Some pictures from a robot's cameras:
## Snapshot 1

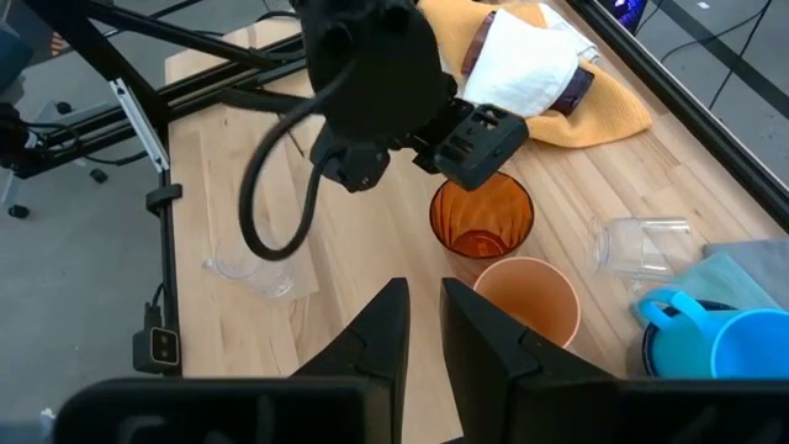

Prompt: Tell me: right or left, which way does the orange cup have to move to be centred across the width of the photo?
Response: left

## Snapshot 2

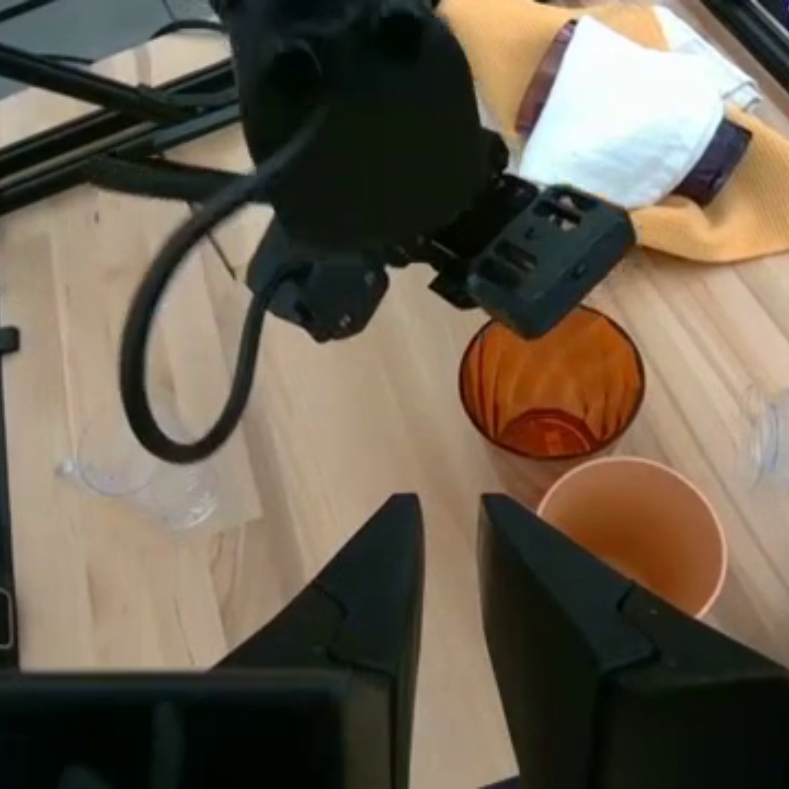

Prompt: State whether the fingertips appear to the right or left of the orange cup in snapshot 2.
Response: left

